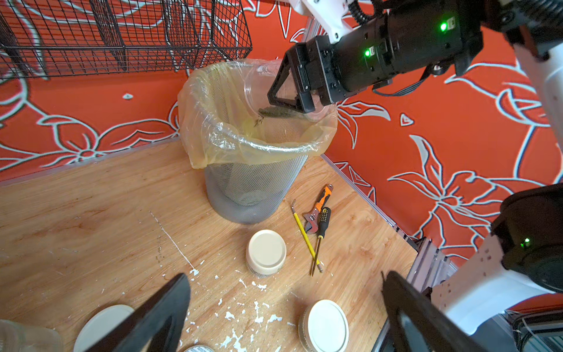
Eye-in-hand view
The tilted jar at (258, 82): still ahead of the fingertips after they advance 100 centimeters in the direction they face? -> no
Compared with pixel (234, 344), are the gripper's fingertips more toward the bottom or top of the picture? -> top
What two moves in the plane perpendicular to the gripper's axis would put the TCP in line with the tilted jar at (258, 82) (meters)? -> left 0.059 meters, up 0.052 meters
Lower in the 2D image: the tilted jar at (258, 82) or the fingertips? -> the fingertips
